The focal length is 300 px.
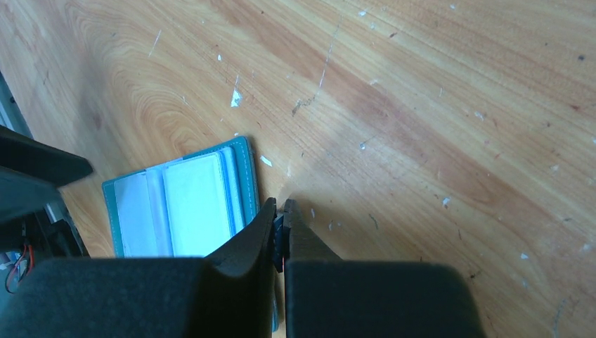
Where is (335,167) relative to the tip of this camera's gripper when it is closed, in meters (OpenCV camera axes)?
(0.024, -0.019, -0.010)

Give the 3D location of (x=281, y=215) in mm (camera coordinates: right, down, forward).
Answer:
(-6, 20, 126)

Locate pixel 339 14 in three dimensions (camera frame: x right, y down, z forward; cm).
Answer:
(2.0, -6.9, 13.5)

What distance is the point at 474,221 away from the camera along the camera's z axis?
108 millimetres

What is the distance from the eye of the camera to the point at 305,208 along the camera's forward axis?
149 millimetres

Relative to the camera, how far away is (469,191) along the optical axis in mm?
109

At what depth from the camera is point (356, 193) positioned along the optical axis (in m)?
0.134

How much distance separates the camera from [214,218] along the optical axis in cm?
17.6

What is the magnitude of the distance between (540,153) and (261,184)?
0.119 metres

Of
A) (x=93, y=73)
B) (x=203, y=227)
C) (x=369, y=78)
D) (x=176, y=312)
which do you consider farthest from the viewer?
(x=93, y=73)

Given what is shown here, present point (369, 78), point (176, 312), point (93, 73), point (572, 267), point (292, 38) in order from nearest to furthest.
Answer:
point (176, 312) < point (572, 267) < point (369, 78) < point (292, 38) < point (93, 73)

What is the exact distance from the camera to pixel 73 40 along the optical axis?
295 millimetres

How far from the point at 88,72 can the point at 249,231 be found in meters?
0.274

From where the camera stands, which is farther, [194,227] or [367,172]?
[194,227]

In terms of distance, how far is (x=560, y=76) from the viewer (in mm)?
94

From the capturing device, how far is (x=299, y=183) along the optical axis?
150 mm

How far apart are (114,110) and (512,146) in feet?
0.898

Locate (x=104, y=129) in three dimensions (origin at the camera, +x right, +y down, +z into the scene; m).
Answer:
(-0.168, -0.033, 0.264)

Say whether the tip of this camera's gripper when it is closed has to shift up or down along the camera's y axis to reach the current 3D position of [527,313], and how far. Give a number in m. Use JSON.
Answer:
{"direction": "down", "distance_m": 0.029}

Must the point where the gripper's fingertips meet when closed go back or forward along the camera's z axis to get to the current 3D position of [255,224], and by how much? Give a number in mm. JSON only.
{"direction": "back", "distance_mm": 43}

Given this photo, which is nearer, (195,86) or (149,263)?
(149,263)

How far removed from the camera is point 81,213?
0.296 m

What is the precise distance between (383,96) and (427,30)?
2.9 cm

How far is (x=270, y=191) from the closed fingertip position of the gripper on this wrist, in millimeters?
15

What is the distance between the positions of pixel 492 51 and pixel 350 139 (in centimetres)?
6.0

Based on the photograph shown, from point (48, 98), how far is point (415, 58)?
1.286 ft

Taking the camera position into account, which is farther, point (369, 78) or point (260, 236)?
point (369, 78)
